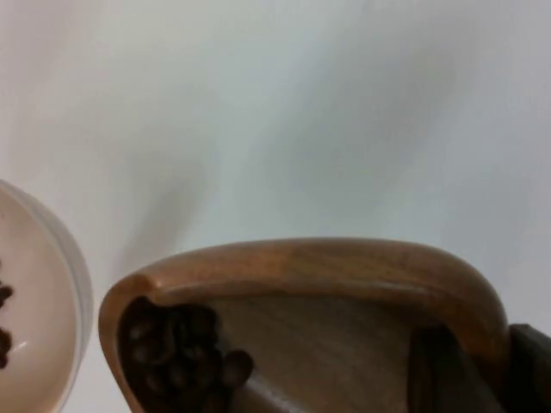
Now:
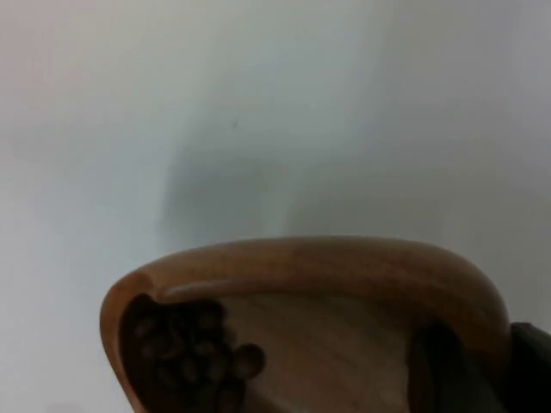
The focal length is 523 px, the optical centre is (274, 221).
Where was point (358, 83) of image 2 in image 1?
[473, 247]
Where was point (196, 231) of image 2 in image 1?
hidden
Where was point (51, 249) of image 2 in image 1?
hidden
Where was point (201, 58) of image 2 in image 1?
[399, 212]
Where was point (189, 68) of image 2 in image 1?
[393, 215]
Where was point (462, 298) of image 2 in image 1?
on the gripper
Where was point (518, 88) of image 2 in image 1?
[549, 273]
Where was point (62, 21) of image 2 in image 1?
[338, 176]
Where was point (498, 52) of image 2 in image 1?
[544, 254]
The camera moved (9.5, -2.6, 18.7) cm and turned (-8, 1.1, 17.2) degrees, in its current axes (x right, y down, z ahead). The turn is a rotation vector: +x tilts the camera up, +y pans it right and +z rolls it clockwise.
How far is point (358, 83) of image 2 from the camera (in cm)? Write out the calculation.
In image 1: (473, 247)
Lens distortion: small
Corrected for the turn = (473, 247) rotated by (8, -1.1, -17.2) degrees = (452, 116)
Shift in x = 452 − 358 = 94 px
Pixels from centre = 452 − 274 = 178 px
Depth = (focal length × move right − pixels from centre × move ahead) ÷ shift = (523 × 9.5 − 178 × 18.7) ÷ 94 = (4968.5 − 3328.6) ÷ 94 = 1639.9 ÷ 94 = 17.4 cm
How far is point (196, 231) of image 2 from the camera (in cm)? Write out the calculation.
In image 1: hidden, so can't triangulate
Depth ≈ 18.7 cm
